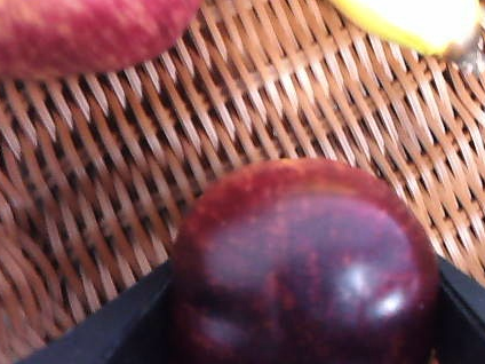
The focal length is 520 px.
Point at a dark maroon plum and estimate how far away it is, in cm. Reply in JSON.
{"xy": [304, 287], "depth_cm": 8.8}
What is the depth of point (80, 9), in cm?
9.5
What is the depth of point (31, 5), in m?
0.091
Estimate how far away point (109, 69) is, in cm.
11.9
